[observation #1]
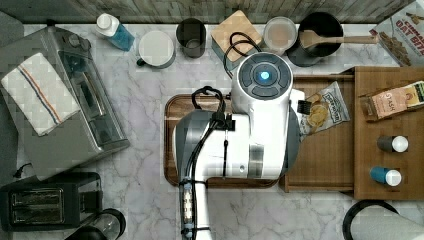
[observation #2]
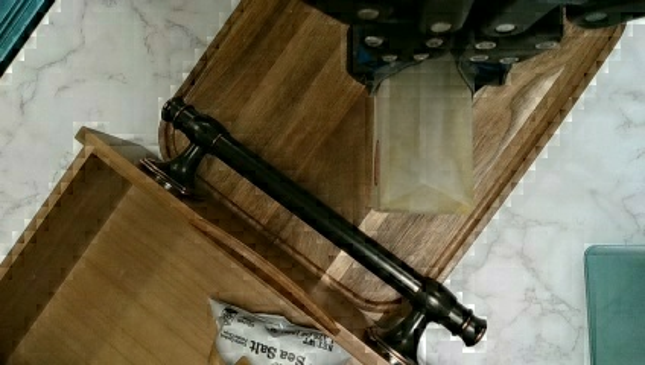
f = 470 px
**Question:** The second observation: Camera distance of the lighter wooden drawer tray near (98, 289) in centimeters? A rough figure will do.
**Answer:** 46 cm

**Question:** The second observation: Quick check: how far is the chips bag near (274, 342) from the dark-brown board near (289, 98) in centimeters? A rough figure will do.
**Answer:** 23 cm

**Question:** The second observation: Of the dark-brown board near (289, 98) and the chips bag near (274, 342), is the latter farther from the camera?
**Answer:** Nope

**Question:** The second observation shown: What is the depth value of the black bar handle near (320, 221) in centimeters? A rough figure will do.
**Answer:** 38 cm

